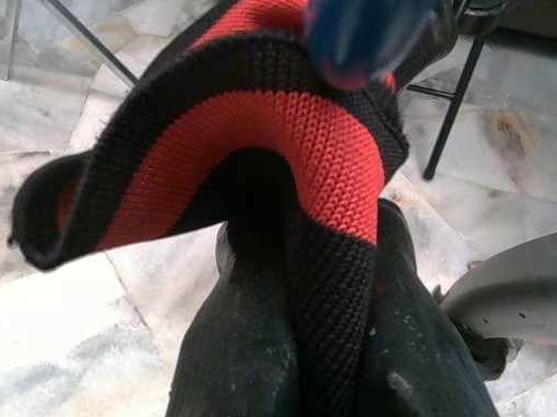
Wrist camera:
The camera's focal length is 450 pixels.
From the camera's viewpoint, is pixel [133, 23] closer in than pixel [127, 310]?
No

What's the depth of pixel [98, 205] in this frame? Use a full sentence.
The z-distance from the camera to pixel [98, 205] is 63 mm.

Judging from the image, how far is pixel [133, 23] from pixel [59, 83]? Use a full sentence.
Pixel [133, 23] and pixel [59, 83] sit about 269 mm from each other.

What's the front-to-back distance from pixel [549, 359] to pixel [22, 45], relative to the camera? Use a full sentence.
Pixel [22, 45] is more remote from the camera than pixel [549, 359] by 317 mm.

